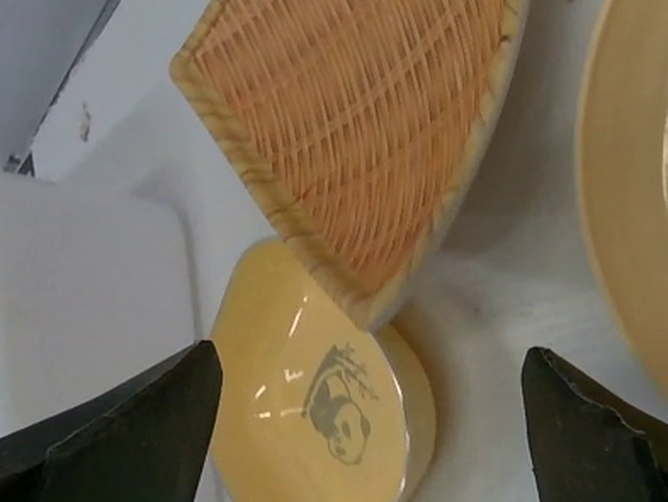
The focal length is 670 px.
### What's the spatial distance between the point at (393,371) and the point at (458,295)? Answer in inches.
around 1.7 in

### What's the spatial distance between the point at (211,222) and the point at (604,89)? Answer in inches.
around 11.1 in

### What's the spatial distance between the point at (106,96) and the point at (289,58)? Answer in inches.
around 11.2 in

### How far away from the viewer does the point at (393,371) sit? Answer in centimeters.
around 24.5 cm

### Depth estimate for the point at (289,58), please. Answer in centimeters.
around 32.3 cm

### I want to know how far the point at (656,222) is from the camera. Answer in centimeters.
around 19.1 cm

